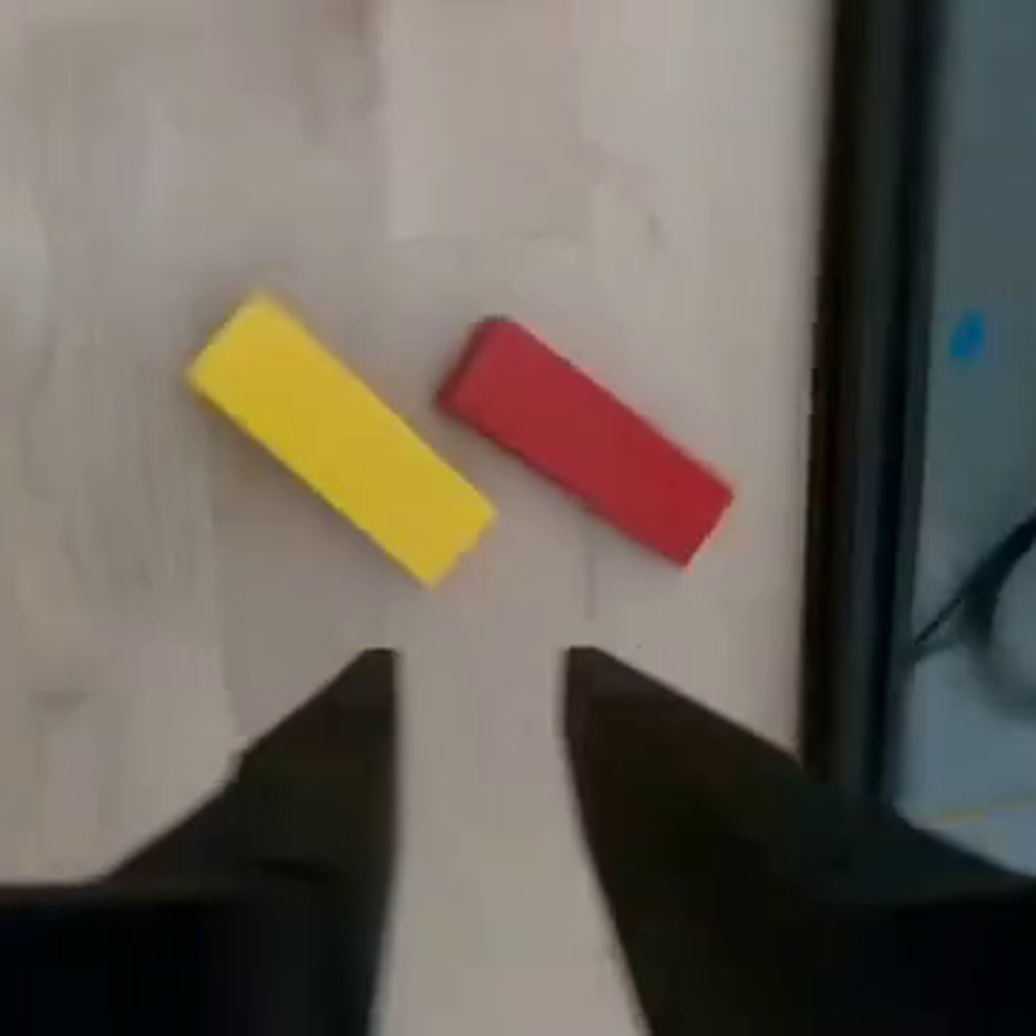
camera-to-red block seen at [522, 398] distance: 22.1 centimetres.
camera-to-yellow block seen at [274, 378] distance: 20.4 centimetres.
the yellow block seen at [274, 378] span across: 2.4 centimetres.
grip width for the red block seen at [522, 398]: 2.5 centimetres.
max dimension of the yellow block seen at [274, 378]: 7.5 centimetres.
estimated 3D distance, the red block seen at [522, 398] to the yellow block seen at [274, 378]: 5.9 centimetres.
